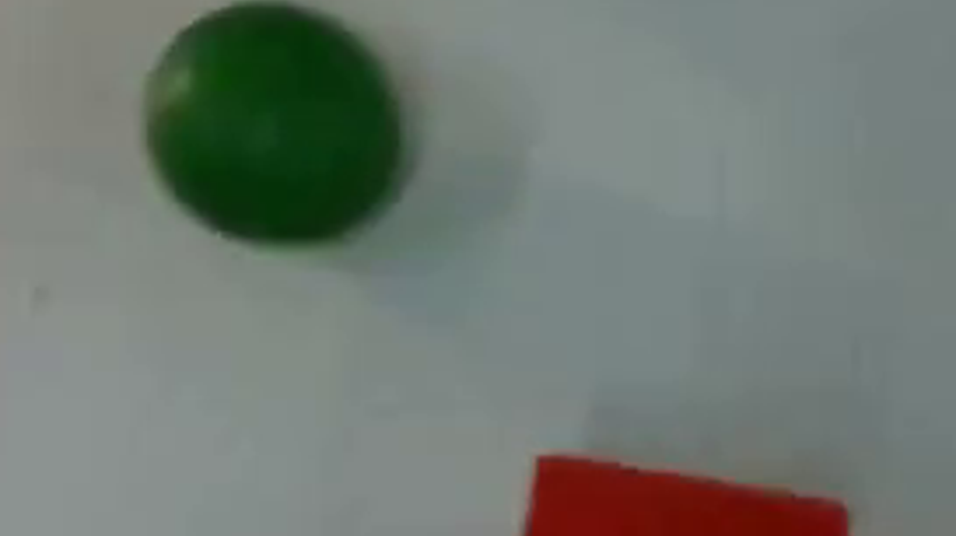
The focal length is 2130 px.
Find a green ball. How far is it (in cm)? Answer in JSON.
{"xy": [278, 131], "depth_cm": 36.3}
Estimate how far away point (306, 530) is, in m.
0.38
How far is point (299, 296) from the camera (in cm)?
39.4
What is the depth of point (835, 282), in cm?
38.7
